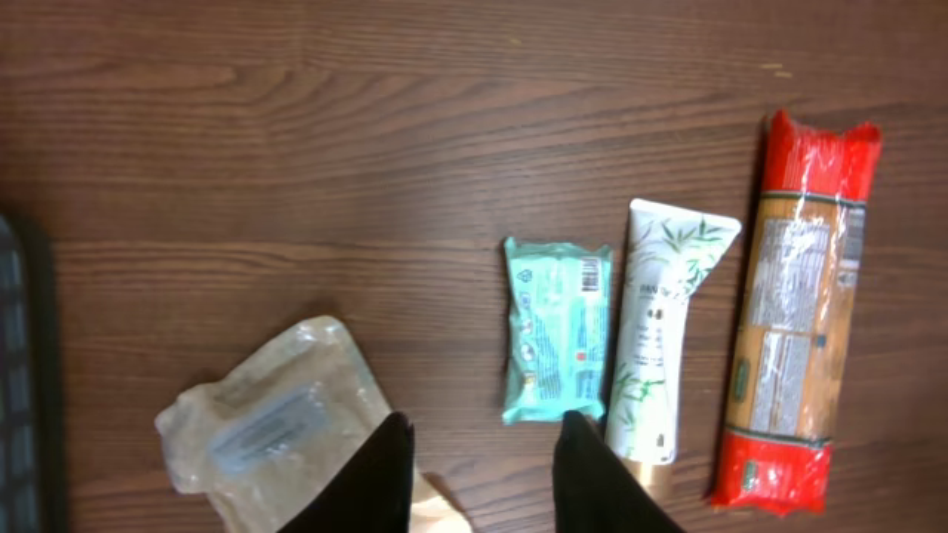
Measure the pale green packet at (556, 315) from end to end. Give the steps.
Physical size ≈ 12.6 cm
Edge pixels: (556, 421), (557, 243)
Apparent size = √((557 − 556)² + (421 − 243)²) = 178 px
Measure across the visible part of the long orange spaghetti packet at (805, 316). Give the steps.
Physical size ≈ 7.8 cm
Edge pixels: (744, 307), (849, 323)
Apparent size = √((849 − 744)² + (323 − 307)²) = 106 px
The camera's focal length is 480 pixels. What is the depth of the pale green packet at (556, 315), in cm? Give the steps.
Distance = focal length × physical size / apparent size = 480 × 12.6 / 178 = 34.0 cm
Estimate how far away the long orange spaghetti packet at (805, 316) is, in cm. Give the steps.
Distance = focal length × physical size / apparent size = 480 × 7.8 / 106 = 35.3 cm
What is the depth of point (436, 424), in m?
0.358
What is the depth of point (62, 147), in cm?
32.3
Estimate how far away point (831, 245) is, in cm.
34.7
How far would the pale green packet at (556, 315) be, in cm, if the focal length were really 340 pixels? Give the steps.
Distance = focal length × physical size / apparent size = 340 × 12.6 / 178 = 24.1 cm
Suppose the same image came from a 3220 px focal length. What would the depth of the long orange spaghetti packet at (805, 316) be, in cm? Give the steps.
Distance = focal length × physical size / apparent size = 3220 × 7.8 / 106 = 236.9 cm
